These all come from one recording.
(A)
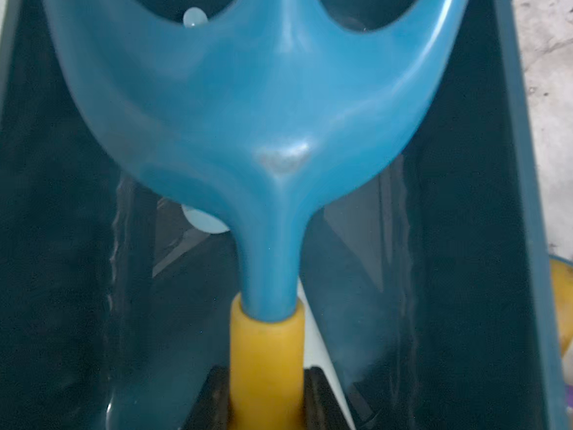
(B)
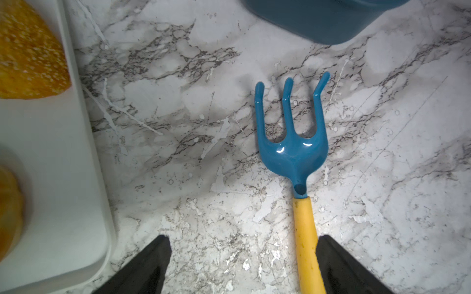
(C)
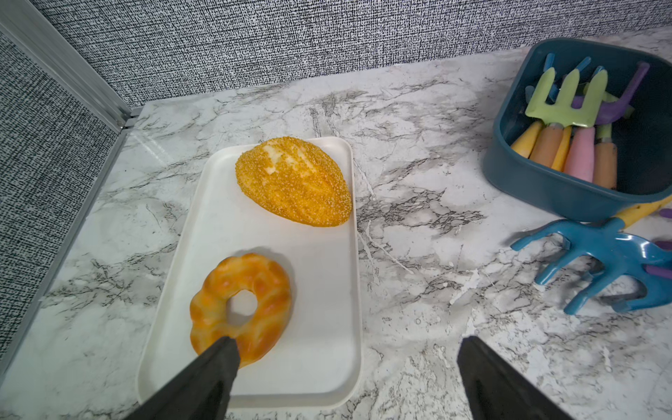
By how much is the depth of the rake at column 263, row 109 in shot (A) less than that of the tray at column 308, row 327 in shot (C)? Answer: 0.178 m
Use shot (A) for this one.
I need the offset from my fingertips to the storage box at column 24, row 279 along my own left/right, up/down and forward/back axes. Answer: Left by 0.079 m / up by 0.015 m / forward by 0.024 m
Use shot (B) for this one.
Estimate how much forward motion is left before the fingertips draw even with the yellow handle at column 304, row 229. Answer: About 0.043 m
